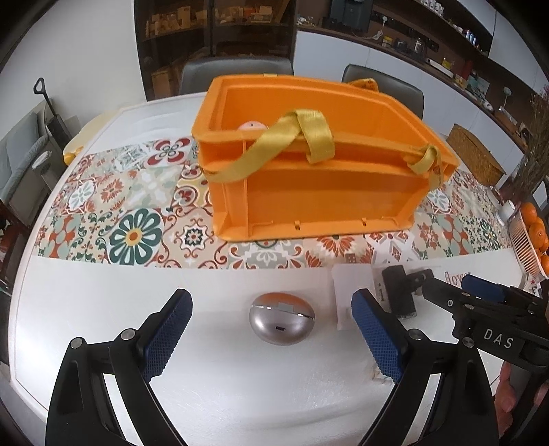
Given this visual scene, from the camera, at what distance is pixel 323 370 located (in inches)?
7.01

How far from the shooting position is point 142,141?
37.7 cm

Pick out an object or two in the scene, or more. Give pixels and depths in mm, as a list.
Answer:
- patterned runner [130,206]: 275 mm
- bench [103,302]: 190 mm
- orange crate [309,178]: 192 mm
- silver egg-shaped case [281,323]: 179 mm

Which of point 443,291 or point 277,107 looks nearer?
point 443,291

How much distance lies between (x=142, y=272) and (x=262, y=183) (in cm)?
17.8

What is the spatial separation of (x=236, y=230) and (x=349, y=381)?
8.37 inches

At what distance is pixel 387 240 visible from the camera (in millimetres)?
273

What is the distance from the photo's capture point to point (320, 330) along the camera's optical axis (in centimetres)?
20.2

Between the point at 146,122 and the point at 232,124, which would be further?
the point at 146,122

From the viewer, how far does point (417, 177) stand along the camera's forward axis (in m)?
0.179

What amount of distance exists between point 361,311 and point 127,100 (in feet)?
6.090

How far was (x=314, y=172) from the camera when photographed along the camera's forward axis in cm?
18.4

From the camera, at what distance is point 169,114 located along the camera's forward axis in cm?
45.3

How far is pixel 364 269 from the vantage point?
0.745 feet

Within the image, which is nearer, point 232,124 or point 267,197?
point 267,197

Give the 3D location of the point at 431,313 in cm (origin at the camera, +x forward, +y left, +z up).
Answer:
(21.3, -21.7, -10.9)

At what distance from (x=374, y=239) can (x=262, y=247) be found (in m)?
0.157

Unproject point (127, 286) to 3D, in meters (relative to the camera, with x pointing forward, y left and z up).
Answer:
(0.207, 0.177, -0.065)
